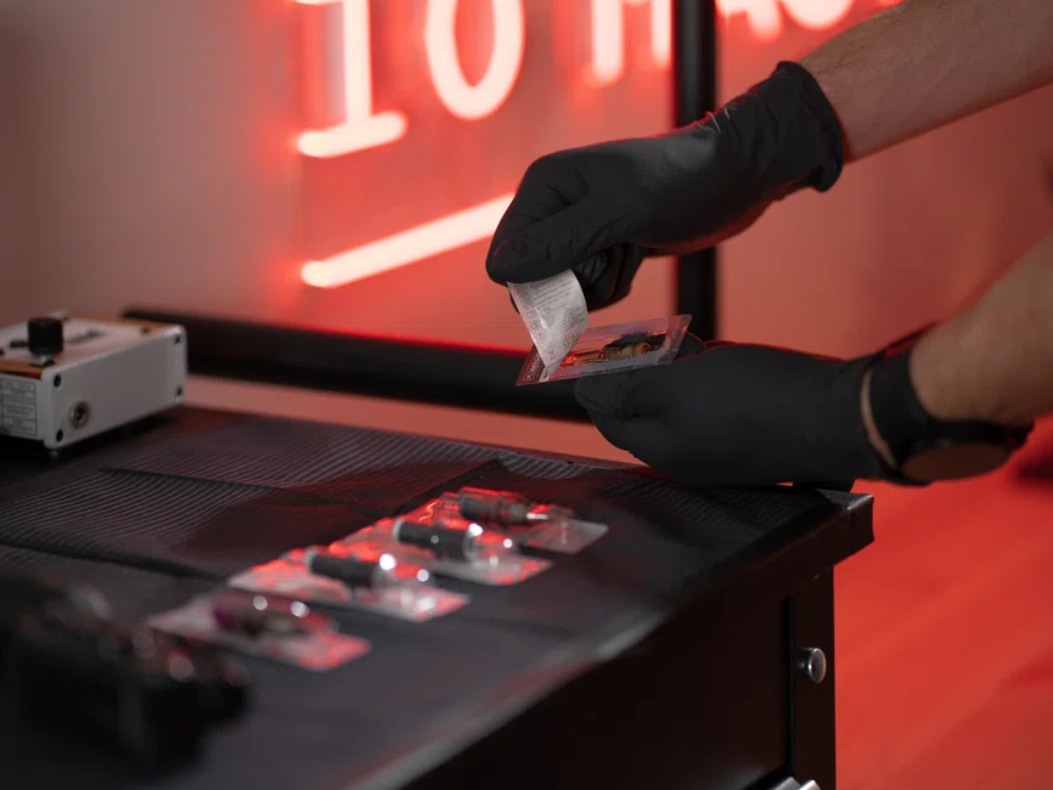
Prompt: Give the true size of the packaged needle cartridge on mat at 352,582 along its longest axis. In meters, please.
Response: 0.094 m

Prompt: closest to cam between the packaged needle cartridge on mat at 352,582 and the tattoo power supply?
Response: The packaged needle cartridge on mat

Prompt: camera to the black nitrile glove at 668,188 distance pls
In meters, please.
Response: 1.108 m

